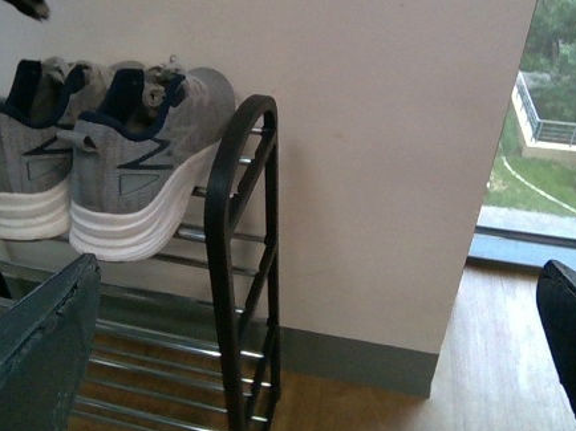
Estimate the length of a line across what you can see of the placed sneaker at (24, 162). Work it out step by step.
True size ~ 15.7 cm
Endpoints: (3, 237), (55, 59)
Size in pixels = sqrt((55 - 3)**2 + (237 - 59)**2) = 185 px
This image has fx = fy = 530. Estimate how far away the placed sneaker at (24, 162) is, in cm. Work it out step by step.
Distance = focal length * true size / size in pixels = 530 * 15.7 / 185 = 45.0 cm
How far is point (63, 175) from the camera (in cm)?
44.5
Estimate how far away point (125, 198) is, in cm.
41.1
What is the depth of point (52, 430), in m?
0.083
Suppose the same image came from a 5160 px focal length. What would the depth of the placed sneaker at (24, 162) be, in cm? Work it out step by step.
Distance = focal length * true size / size in pixels = 5160 * 15.7 / 185 = 437.9 cm
